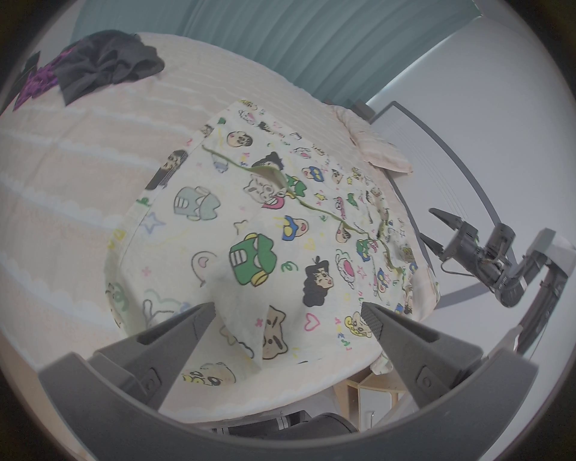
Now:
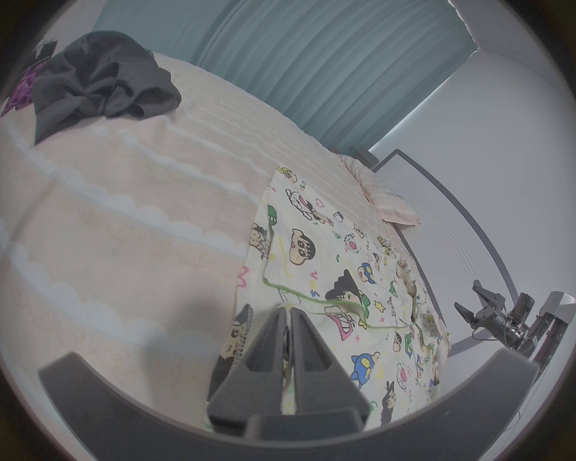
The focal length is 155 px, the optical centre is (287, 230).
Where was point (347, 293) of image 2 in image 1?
[268, 162]
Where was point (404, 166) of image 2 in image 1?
[400, 117]
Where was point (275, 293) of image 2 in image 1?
[209, 154]
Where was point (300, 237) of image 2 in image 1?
[242, 135]
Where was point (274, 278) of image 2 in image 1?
[209, 146]
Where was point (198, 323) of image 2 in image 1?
[155, 156]
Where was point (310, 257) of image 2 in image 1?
[247, 145]
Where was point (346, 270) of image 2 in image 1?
[273, 152]
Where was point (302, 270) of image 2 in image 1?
[236, 150]
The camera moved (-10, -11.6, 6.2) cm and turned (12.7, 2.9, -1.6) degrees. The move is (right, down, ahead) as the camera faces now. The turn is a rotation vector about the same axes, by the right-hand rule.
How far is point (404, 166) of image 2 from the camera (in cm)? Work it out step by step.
In image 1: (400, 117)
Lens distortion: too large to triangulate
Depth: about 100.5 cm
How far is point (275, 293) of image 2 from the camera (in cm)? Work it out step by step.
In image 1: (209, 154)
Lens distortion: too large to triangulate
Depth: about 12.6 cm
